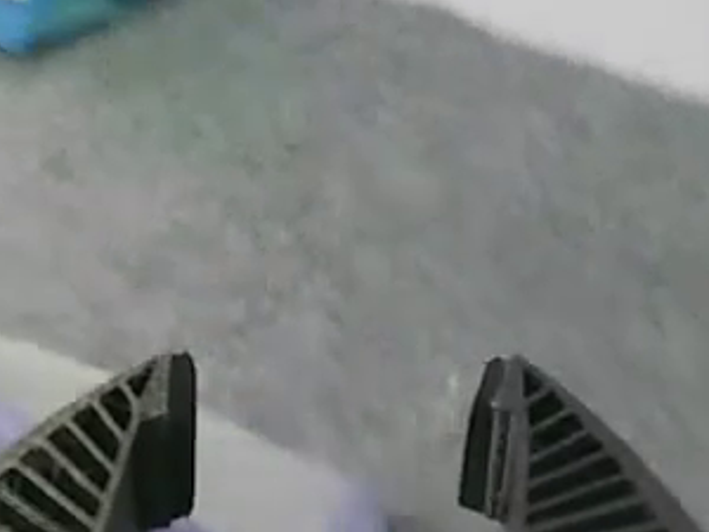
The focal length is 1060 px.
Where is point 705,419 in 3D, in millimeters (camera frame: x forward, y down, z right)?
(341, 47, 107)

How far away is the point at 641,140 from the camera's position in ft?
1.442

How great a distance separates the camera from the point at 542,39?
48.8 centimetres

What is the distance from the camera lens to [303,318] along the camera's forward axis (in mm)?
368

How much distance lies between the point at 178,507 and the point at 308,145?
319 millimetres

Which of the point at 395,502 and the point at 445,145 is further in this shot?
the point at 445,145

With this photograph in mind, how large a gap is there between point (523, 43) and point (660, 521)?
1.363 feet

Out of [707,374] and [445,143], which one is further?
[445,143]

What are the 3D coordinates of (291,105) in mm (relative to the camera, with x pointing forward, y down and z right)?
(454, -69, -27)

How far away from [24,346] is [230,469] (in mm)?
88

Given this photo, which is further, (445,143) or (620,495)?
(445,143)

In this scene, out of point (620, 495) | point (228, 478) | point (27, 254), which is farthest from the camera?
point (27, 254)

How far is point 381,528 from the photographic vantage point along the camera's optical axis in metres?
0.312

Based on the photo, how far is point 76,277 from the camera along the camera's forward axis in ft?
1.244

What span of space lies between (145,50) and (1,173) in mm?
100

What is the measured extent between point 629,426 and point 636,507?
0.248 m

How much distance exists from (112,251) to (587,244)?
0.174 meters

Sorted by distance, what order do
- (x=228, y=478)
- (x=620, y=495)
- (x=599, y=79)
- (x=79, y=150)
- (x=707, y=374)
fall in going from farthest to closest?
(x=599, y=79) > (x=79, y=150) > (x=707, y=374) > (x=228, y=478) > (x=620, y=495)

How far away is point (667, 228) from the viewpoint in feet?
1.321

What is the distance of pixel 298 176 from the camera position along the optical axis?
421 mm

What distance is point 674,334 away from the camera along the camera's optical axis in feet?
1.200

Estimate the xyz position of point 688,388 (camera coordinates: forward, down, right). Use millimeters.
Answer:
(350, 38, 105)

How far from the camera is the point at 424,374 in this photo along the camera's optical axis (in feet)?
1.155
